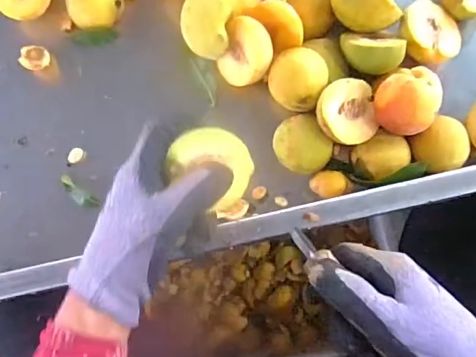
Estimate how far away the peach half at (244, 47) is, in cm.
43.8
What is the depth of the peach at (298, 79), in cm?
42.4
